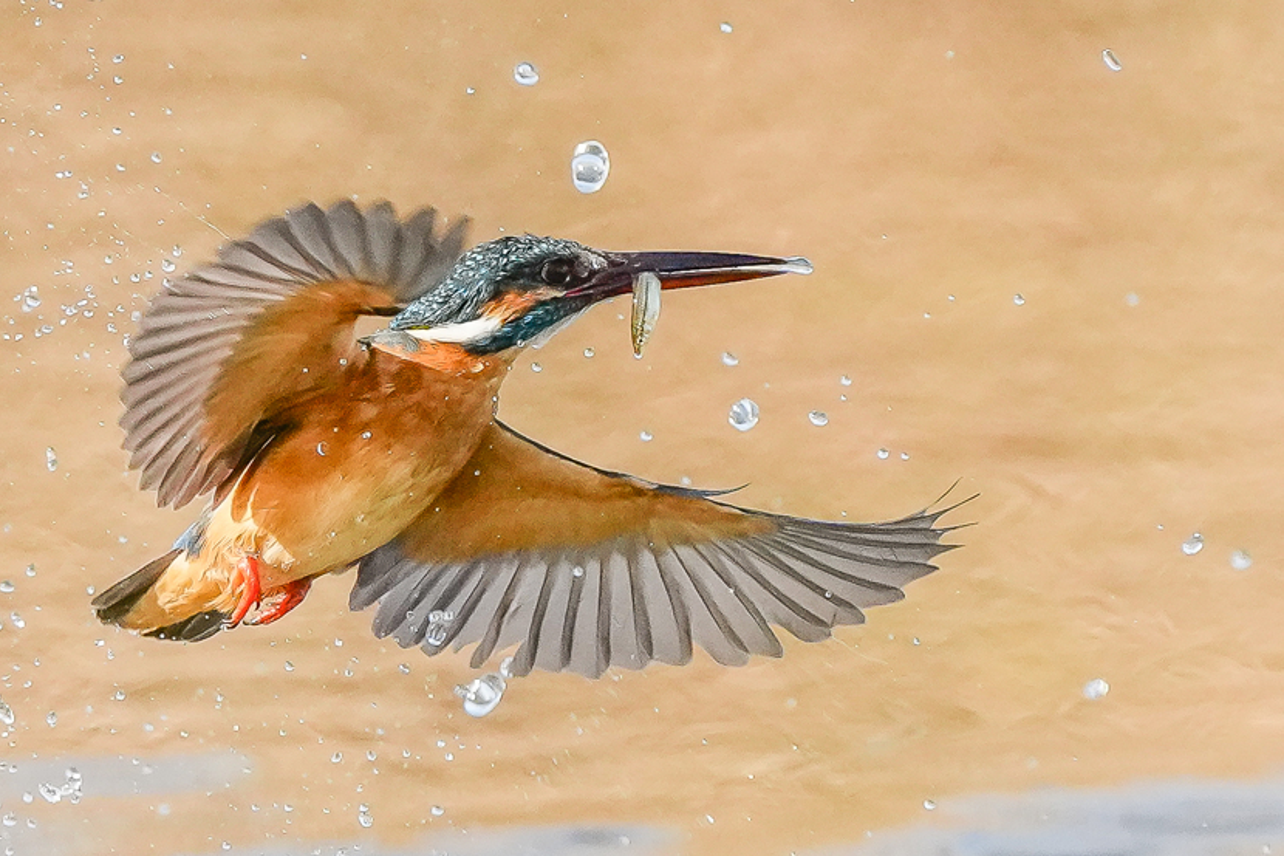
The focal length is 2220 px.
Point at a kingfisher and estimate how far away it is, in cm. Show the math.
Pixel: (443, 462)
Edge pixels: (126, 367), (899, 595)
Apparent size = √((899 − 126)² + (595 − 367)²) = 806 px
Real size ≈ 15.7 cm
Distance = focal length × real size ÷ apparent size = 2220 × 15.7 ÷ 806 = 43.2 cm
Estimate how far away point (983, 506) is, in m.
0.503
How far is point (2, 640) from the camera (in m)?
0.508
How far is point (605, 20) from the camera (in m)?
0.499
